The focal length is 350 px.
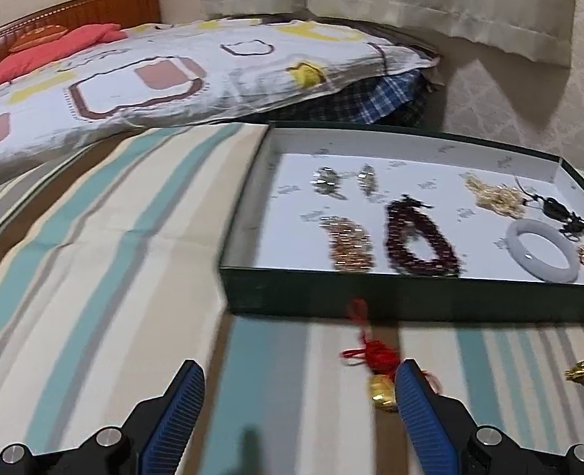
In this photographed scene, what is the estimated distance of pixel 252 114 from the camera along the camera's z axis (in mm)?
643

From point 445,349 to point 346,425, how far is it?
0.071m

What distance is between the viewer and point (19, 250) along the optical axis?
244 millimetres

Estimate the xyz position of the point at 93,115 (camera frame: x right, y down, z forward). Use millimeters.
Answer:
(-321, -207, 487)

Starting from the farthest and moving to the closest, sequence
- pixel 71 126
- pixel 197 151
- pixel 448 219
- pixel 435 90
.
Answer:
pixel 435 90 > pixel 71 126 > pixel 197 151 > pixel 448 219

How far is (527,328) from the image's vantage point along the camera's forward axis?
0.585ft

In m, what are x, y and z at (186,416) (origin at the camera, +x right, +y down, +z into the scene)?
(-0.031, 0.051, 0.089)

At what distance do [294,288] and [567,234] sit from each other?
26.9cm

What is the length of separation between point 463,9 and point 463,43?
0.108m

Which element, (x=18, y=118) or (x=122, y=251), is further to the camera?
(x=18, y=118)

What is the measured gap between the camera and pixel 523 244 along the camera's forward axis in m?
0.227

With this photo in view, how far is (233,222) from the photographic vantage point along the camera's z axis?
20.7cm

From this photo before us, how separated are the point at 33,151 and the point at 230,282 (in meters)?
0.455

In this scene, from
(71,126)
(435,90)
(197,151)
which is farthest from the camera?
(435,90)

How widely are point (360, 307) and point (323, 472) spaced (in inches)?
3.40

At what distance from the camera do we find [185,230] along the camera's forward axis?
255mm

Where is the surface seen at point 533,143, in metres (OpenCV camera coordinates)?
(0.647, -0.276, 0.773)

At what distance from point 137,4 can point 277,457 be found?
2.810 metres

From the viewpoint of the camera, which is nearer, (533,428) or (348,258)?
(533,428)

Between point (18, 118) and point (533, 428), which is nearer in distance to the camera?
point (533, 428)

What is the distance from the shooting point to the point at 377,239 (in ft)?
0.800

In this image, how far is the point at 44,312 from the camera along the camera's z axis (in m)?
0.191

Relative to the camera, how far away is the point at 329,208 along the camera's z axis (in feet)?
0.900
